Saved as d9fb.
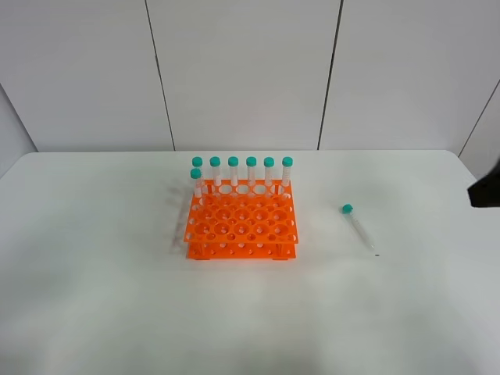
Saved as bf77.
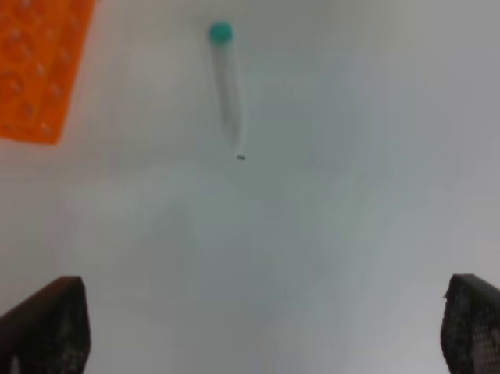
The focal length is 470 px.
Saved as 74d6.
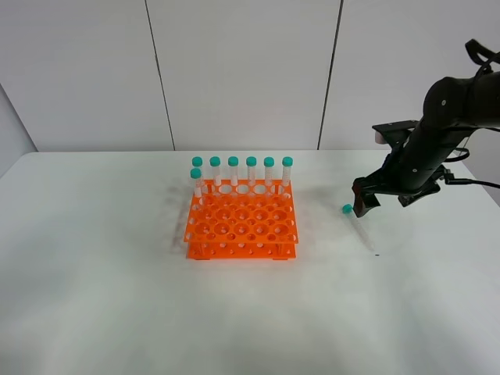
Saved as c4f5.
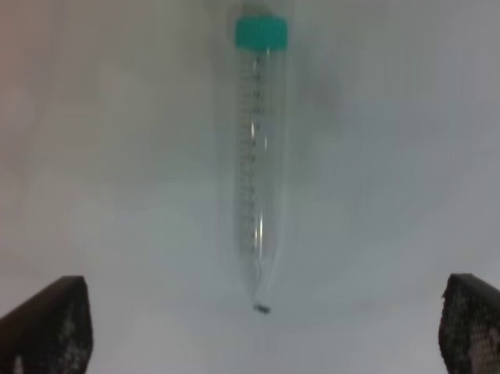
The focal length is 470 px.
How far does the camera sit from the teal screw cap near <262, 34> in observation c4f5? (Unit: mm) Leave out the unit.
196
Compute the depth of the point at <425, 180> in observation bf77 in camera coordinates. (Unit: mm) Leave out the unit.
411
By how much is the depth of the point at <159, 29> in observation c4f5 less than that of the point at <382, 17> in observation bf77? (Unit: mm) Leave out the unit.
257
